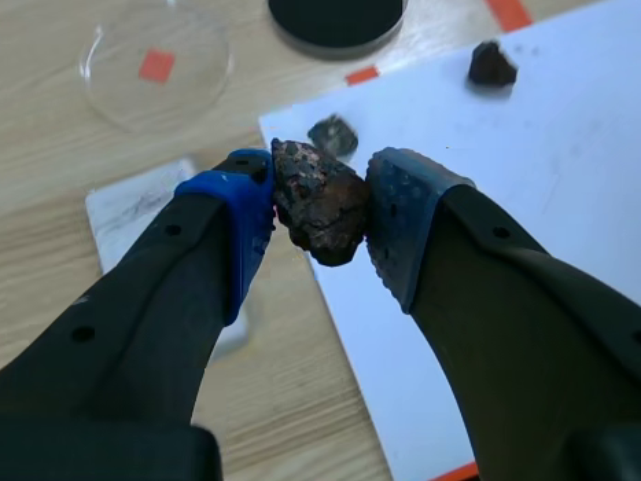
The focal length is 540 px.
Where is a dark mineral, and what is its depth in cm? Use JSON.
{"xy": [320, 198], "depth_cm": 13.1}
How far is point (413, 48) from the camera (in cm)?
32.6
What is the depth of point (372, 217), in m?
0.138
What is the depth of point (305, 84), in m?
0.322
